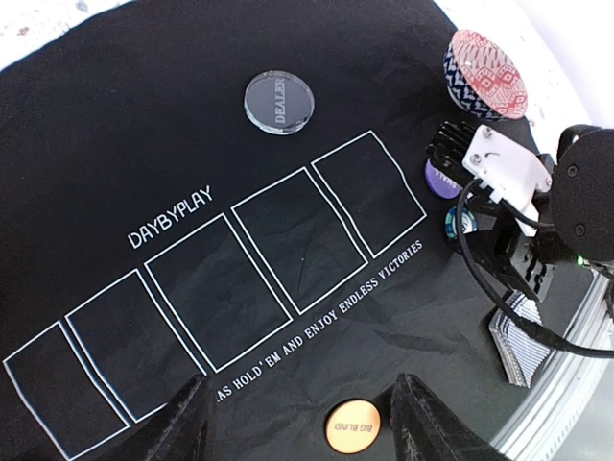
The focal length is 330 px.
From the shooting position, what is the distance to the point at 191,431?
73 mm

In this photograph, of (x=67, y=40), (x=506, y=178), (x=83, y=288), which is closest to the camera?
(x=506, y=178)

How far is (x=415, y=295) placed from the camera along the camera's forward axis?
27.1cm

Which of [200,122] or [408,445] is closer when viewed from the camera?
[408,445]

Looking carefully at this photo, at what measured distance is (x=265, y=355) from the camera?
0.228 metres

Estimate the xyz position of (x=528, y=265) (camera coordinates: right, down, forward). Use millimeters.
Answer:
(160, 28, 195)

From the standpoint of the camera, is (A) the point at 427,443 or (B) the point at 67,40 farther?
(B) the point at 67,40

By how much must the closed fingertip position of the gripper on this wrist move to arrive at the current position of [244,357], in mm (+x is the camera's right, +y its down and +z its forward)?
(-44, 44, 130)

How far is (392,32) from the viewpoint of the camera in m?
0.328

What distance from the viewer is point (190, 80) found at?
0.250m

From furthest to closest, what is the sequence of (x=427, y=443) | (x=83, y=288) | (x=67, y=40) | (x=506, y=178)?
(x=67, y=40)
(x=83, y=288)
(x=506, y=178)
(x=427, y=443)

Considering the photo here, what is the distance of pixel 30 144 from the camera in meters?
0.202

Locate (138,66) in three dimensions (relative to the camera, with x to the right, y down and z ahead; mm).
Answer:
(-146, -140, 239)

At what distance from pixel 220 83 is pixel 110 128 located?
10.0 centimetres

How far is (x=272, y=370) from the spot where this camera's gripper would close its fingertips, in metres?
0.147

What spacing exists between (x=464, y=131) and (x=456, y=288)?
15.8 centimetres

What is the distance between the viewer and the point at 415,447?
76 mm

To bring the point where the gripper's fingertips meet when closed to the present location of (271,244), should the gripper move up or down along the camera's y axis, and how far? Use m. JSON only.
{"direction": "up", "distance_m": 0.038}

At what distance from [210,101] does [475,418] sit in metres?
0.397

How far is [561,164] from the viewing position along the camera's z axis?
4.56 inches

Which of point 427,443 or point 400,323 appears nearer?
point 427,443

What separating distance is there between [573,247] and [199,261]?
22.8 centimetres

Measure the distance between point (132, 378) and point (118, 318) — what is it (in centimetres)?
4.6

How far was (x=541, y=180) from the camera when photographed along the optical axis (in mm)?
182

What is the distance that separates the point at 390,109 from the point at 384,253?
142 millimetres

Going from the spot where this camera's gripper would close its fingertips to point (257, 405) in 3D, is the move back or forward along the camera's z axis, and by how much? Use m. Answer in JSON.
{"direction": "forward", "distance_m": 0.125}

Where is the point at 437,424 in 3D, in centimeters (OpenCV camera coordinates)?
(3.2, 4.7, 6.3)
